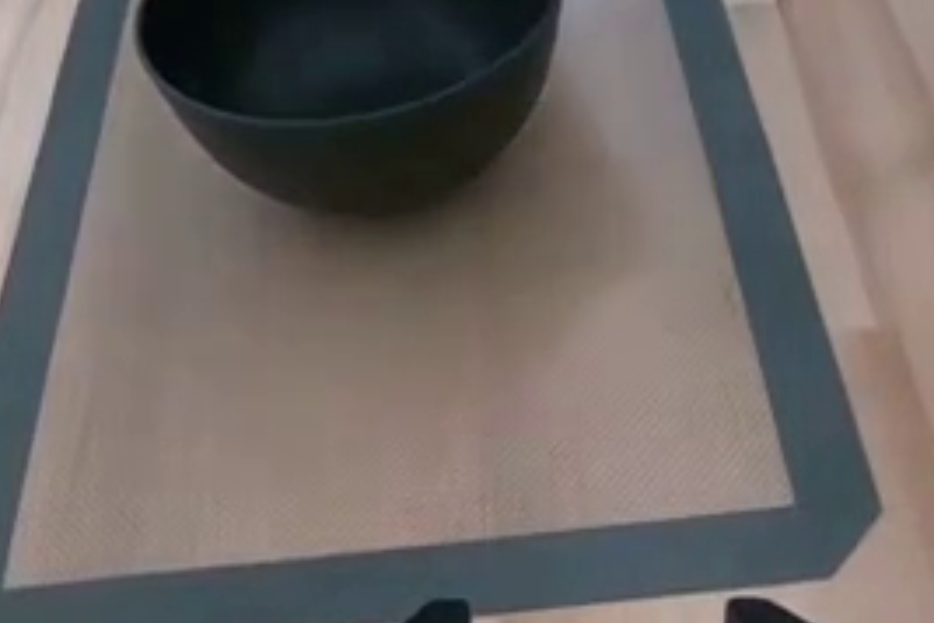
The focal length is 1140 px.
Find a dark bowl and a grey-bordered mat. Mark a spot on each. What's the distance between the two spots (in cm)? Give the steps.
Dark bowl: at (355, 36), depth ≈ 45.4 cm
Grey-bordered mat: at (40, 453), depth ≈ 38.1 cm
Offset across the image ≈ 19.4 cm
Depth offset = 45.4 - 38.1 = 7.3 cm
Straight-line distance = sqrt(offset across the image^2 + depth offset^2) = sqrt(19.4^2 + 7.3^2) = 20.7 cm
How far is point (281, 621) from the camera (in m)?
0.34
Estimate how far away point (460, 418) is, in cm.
37.2
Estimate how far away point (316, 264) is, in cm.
42.0
